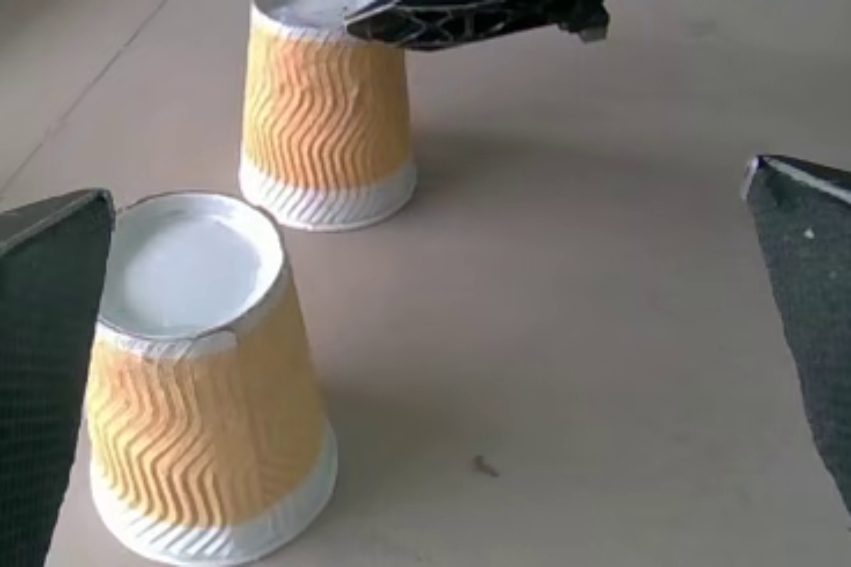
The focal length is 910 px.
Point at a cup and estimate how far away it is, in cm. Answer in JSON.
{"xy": [211, 431], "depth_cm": 22.4}
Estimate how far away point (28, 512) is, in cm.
7.5
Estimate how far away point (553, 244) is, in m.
0.34
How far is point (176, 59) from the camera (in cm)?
45.5
